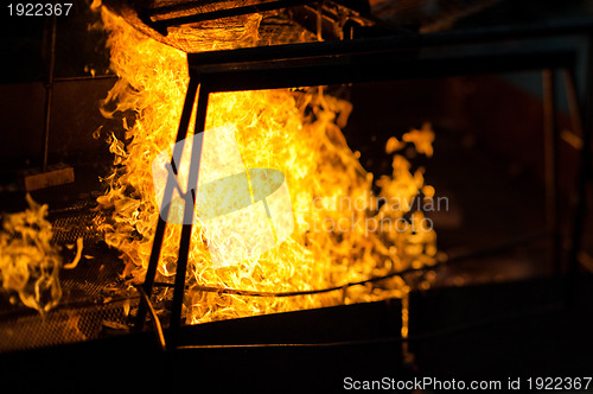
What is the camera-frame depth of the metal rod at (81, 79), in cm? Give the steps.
Edge pixels: (53, 81), (116, 76)
Actual size across the line of sight ≈ 25.3 cm
Size in pixels = √((116 - 53)² + (81 - 76)²) = 63 px
Focal length ≈ 560 px
Depth = focal length · actual size / size in pixels = 560 · 25.3 / 63 = 224.9 cm
